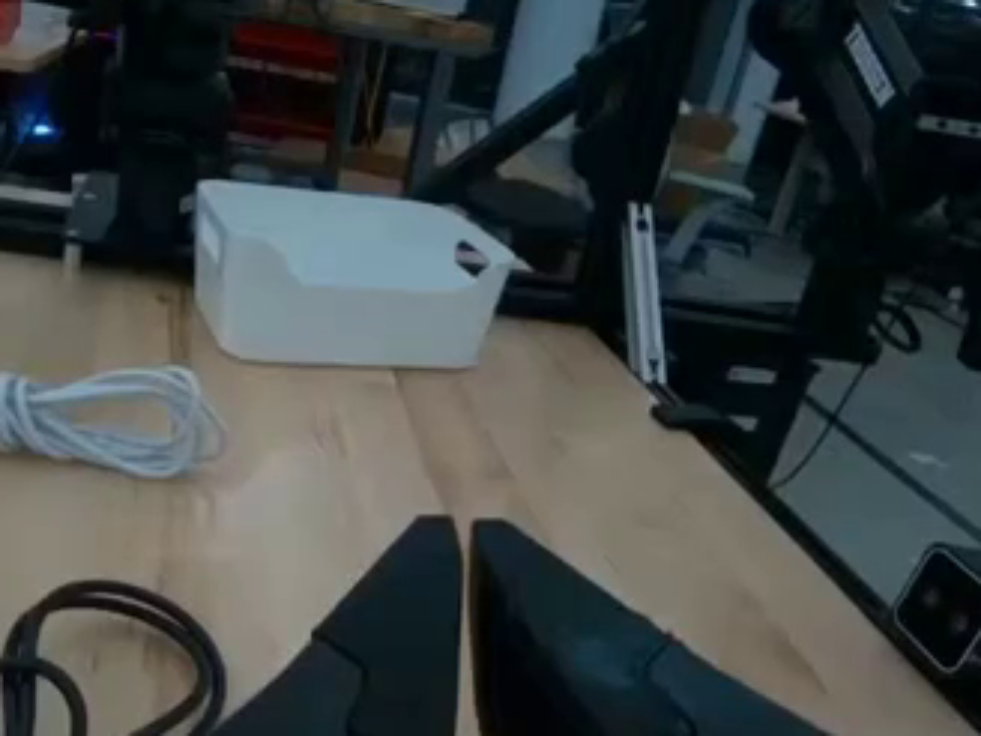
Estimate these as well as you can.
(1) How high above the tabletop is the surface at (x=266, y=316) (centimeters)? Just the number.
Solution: 2.5
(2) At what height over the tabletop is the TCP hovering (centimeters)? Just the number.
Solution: 18.1
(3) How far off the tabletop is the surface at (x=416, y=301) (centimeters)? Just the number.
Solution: 4.3
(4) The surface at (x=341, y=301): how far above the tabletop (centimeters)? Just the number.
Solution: 3.9
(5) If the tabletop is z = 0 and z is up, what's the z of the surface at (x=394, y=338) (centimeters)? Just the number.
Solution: 1.6
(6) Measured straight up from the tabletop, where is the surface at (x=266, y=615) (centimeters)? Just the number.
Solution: 0.0
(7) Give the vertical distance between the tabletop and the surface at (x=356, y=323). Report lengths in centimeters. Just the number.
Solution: 2.5
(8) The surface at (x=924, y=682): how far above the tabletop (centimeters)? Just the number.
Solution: 0.0
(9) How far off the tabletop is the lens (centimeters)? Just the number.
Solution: 24.2
